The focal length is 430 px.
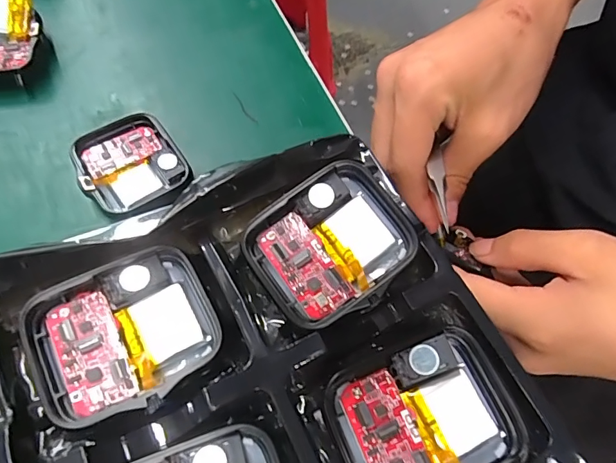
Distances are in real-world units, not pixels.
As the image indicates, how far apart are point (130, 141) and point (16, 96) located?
0.063m

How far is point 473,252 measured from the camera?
0.246 m

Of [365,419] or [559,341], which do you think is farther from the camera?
[559,341]

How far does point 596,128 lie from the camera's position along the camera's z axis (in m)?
0.298

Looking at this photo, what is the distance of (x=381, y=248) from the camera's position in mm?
121

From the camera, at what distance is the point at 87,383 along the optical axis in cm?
10.6

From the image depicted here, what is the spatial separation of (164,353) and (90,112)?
0.137m

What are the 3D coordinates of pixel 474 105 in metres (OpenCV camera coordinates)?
(0.084, -0.063, 0.217)

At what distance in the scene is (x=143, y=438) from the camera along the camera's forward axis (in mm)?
105

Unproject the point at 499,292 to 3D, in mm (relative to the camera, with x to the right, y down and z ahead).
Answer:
(94, 30, 207)

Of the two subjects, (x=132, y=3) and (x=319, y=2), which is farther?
(x=319, y=2)

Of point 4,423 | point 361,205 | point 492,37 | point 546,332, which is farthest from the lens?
point 492,37

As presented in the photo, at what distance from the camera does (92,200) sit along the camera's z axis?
0.172 metres

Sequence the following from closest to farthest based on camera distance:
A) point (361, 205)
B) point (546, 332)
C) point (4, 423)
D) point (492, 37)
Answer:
point (4, 423) < point (361, 205) < point (546, 332) < point (492, 37)

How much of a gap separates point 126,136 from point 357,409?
146mm

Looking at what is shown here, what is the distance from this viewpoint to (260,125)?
20.3 cm

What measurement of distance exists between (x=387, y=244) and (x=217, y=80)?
0.137m

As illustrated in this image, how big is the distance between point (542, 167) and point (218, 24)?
24.2cm

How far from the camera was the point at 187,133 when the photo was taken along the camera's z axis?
19.6 cm

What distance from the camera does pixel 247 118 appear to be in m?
0.205

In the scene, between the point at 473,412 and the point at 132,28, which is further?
the point at 132,28

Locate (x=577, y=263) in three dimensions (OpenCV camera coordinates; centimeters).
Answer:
(13.1, 1.5, 20.3)

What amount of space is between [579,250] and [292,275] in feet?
0.530
